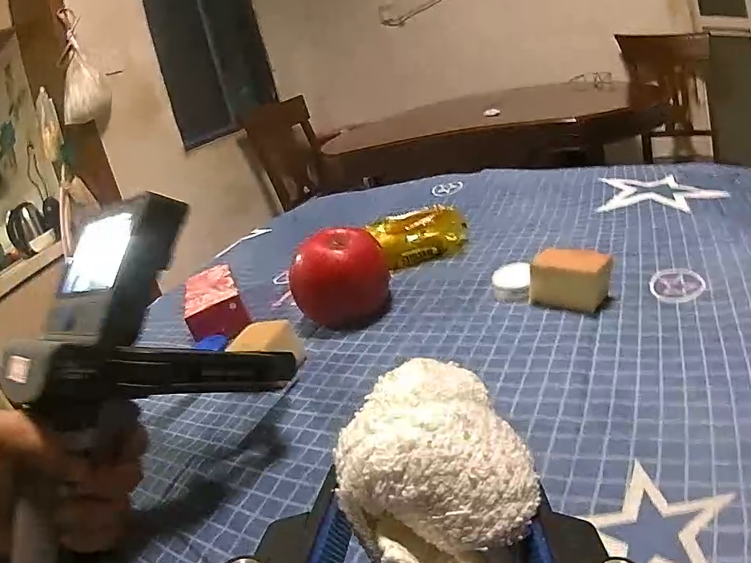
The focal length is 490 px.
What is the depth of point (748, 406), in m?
0.183
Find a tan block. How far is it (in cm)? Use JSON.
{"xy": [572, 280], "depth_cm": 27.5}
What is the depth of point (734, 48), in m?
1.535
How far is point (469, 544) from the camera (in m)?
0.087
